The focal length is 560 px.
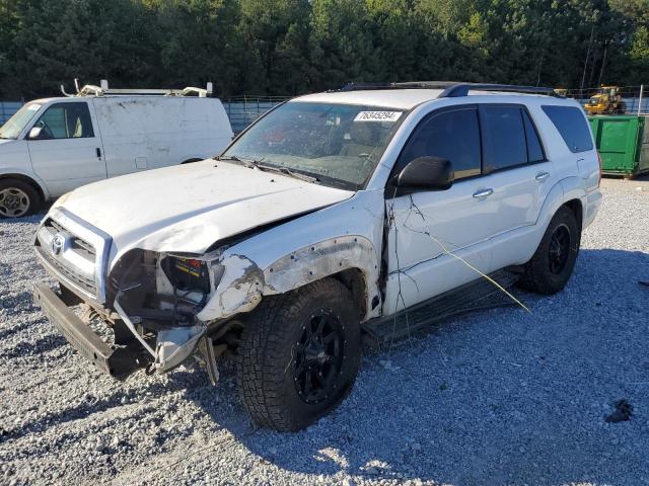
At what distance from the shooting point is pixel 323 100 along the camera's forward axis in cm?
442

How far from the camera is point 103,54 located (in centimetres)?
3881

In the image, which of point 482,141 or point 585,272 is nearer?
point 482,141

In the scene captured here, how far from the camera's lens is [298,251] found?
299 cm

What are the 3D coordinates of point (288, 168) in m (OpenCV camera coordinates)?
(-0.25, -0.52, 3.89)

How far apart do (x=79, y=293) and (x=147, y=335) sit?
20.7 inches

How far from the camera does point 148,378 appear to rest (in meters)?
3.77

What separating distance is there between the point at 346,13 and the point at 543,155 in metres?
51.2

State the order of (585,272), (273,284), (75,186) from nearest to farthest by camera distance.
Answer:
1. (273,284)
2. (585,272)
3. (75,186)

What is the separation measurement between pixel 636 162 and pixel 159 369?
15.1 m

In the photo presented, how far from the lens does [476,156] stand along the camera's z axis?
4309mm

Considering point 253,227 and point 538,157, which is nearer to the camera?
point 253,227

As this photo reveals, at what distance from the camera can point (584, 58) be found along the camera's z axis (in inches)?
2584

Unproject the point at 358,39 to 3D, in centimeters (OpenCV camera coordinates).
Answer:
(293, -1751, 4841)

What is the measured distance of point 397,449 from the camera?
314 centimetres

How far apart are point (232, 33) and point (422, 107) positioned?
1837 inches

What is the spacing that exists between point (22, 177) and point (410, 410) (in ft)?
24.9

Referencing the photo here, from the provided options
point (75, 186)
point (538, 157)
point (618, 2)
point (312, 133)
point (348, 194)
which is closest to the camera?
point (348, 194)

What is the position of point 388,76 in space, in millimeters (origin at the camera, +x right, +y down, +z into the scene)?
(6115, -15842, 53375)

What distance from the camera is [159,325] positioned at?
283cm

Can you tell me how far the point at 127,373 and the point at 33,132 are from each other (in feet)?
23.3

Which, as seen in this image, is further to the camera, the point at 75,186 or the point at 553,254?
the point at 75,186

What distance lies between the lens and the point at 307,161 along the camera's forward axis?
3.90 meters
